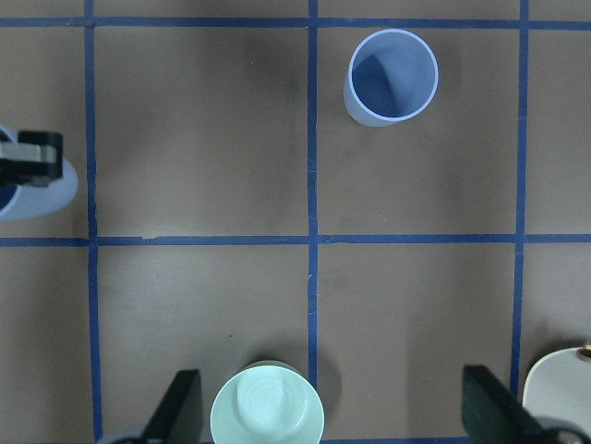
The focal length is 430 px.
Which is closest to the camera between the point at (483, 377) and the point at (54, 285)? Answer: The point at (483, 377) is nearer.
Camera distance of the point at (62, 188)? Measure in cm. Answer: It's roughly 41.8 centimeters from the lens.
Check whether the distance from the camera to the point at (138, 86) is below 120 centimeters. (Y/N) Answer: Y
what is distance of the point at (351, 197) to the camera
Measure in cm. Answer: 47.9 centimeters or so.
Work out how far the point at (208, 329) is from the camera's viewpoint. Measure in cm. Answer: Estimated at 48.5 centimeters.
Where along the depth axis is the point at (218, 379), counting from the camera? Measure in cm. Answer: Close to 48.9 centimeters.
What is the distance between the point at (483, 377) and the point at (218, 379), measured point to point? Measure in cm. Answer: About 40.6 centimeters, straight-line.
